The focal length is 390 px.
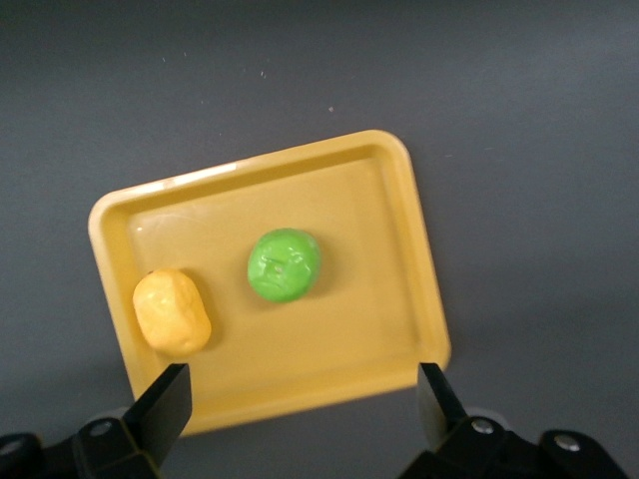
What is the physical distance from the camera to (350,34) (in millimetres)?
404

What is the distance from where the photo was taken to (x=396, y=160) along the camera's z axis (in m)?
0.385

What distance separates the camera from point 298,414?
433mm

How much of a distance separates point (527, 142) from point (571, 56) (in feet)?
0.327

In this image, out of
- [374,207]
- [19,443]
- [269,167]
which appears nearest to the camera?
[19,443]

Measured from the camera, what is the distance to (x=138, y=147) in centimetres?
41.2

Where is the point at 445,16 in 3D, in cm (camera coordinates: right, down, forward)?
(13.0, -23.6, 40.2)

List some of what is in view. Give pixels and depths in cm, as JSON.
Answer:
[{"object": "tray", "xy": [399, 330], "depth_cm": 42.3}]

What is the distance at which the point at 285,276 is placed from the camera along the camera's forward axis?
35.4 cm

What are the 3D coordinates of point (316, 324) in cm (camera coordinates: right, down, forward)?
(-0.7, 9.2, 42.4)

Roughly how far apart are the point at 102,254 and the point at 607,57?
55.9cm

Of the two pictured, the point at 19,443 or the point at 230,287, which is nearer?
the point at 19,443

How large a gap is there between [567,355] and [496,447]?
410mm

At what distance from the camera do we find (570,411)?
43.1cm

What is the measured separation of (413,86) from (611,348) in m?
0.363

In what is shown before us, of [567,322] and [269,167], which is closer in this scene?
[269,167]

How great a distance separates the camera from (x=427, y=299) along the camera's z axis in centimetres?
39.4

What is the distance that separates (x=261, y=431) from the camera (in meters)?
0.434
